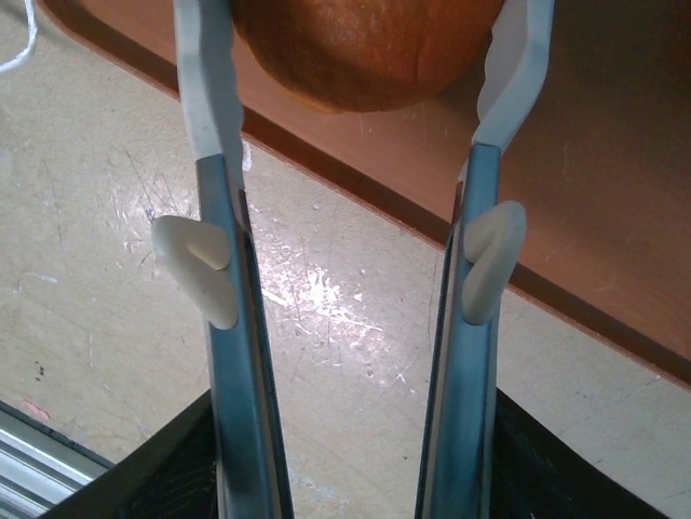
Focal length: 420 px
<question>How far does the bun at 367,43 lie from the point of view of this shot in cm?</question>
<answer>Around 11.4 cm</answer>
<question>How far does the point at 545,332 lie from the point of view of this shot in cm?</question>
<answer>Around 19.4 cm</answer>
<question>How far does the point at 104,271 lie from the point of view of this shot in cm?</question>
<answer>Around 21.6 cm</answer>
<question>How far does the point at 104,349 lie from the point of view of this shot in cm?</question>
<answer>Around 23.2 cm</answer>
<question>How far does the point at 152,489 lie from the point of view of this shot in cm?</question>
<answer>Around 5.7 cm</answer>
<question>How far does the point at 29,348 lie from the point of view of this shot in cm?</question>
<answer>Around 23.9 cm</answer>
<question>Give the depth of the point at 649,193 relative to the camera. Answer in cm.</question>
<answer>Around 16.7 cm</answer>
<question>The point at 224,482 — depth in cm?</question>
<answer>Around 7.0 cm</answer>
